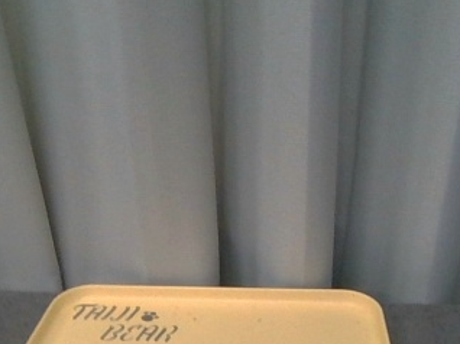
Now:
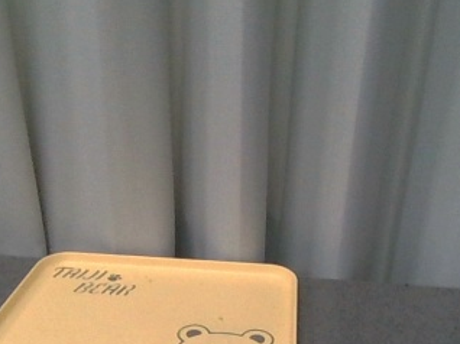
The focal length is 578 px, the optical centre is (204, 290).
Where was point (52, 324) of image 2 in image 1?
out of view
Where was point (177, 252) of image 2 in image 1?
[222, 277]
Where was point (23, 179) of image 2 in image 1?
[29, 200]
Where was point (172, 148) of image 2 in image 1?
[215, 151]
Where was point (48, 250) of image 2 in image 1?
[63, 282]
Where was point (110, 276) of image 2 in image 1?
[144, 315]
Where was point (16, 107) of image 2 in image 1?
[15, 110]
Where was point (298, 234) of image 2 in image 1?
[374, 250]
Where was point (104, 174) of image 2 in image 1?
[131, 188]
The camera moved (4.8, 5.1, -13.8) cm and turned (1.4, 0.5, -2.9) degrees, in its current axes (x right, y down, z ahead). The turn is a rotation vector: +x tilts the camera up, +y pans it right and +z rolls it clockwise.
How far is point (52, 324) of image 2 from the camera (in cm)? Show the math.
Match in image 1: out of view, so can't triangulate
Depth by eye ~ 60.8 cm
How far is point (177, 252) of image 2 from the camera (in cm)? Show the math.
Match in image 1: (222, 277)
Lens distortion: small
With the camera's turn undone = (222, 277) rotated by (-1.4, -0.5, 2.9) degrees = (217, 292)
Parallax in x = 217 - 177 = 40 px
Pixels from centre = 217 - 204 = 13 px
Depth = (focal length * move right - pixels from centre * move ahead) / parallax = (578 * 4.8 - 13 * (-13.8)) / 40 = (2774.4 - (-179.4)) / 40 = 2953.8 / 40 = 73.8 cm
